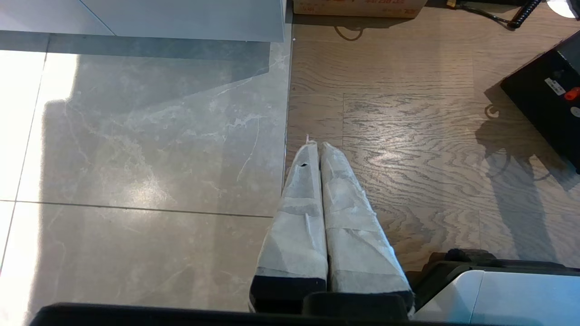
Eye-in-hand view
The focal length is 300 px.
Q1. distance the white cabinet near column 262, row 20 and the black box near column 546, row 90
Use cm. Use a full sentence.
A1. The real-world distance between the white cabinet near column 262, row 20 and the black box near column 546, row 90 is approximately 57.1 centimetres.

